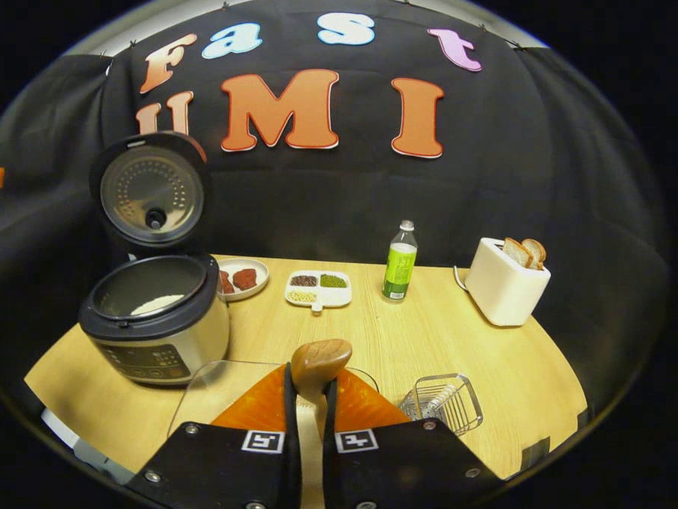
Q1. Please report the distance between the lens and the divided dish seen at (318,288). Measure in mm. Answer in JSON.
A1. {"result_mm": 590}

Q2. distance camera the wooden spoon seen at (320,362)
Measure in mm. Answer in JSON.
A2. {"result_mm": 103}

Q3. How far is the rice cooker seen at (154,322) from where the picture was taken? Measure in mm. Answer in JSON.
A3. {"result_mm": 218}

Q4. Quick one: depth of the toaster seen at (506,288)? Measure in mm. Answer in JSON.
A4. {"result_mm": 420}

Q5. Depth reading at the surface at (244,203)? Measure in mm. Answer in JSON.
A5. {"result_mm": 748}

